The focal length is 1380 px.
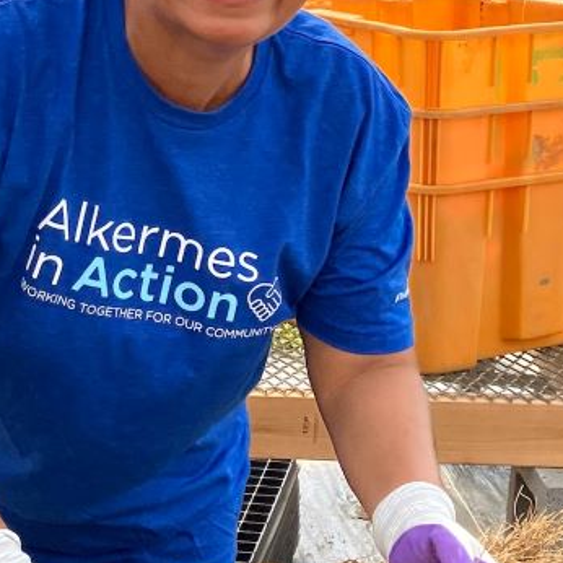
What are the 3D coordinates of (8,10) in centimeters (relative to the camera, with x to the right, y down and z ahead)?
(-29, -29, 144)

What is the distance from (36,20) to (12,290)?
289 millimetres

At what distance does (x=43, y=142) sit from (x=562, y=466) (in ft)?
5.78

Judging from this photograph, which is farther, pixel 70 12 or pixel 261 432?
pixel 261 432

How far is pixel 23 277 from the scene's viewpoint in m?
1.47

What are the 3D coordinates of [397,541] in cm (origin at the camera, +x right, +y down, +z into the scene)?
(13, 28, 149)

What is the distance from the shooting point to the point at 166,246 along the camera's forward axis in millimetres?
1488

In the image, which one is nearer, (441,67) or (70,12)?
(70,12)

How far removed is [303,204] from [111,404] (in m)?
0.31

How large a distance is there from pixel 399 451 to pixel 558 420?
4.31ft

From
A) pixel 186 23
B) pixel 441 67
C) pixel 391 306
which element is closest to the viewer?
pixel 186 23

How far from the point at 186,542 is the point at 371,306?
0.39 meters

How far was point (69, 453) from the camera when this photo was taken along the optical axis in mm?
1602

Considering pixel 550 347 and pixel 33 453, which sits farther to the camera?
pixel 550 347

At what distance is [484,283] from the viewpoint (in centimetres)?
303

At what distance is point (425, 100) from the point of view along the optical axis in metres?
2.76

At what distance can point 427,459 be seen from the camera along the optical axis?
1.61 meters

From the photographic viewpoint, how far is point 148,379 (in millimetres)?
1530

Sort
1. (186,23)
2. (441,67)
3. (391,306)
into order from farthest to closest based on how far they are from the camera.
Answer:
(441,67) > (391,306) > (186,23)

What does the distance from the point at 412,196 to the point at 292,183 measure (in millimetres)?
1341

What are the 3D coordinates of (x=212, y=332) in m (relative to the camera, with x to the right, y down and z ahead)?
(-0.08, 0.06, 1.53)

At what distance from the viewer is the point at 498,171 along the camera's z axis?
9.52 ft

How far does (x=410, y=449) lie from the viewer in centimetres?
160
